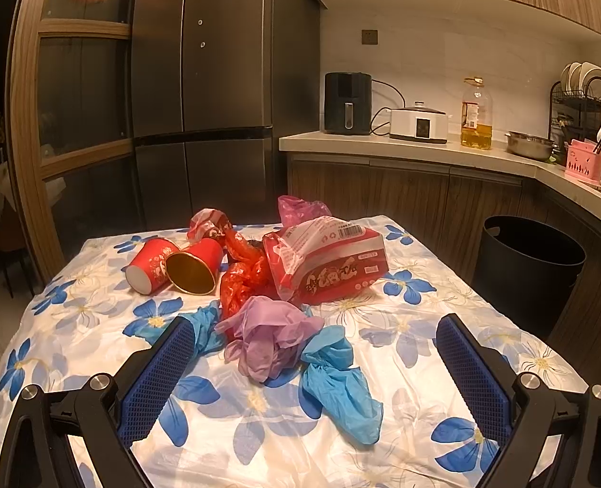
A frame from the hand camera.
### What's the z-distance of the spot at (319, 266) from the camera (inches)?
15in

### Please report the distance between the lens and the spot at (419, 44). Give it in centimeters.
119cm

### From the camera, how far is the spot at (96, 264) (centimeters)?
47cm

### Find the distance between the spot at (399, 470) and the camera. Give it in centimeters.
19cm

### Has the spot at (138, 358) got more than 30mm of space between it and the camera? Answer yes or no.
Yes

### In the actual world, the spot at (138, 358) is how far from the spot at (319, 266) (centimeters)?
31cm

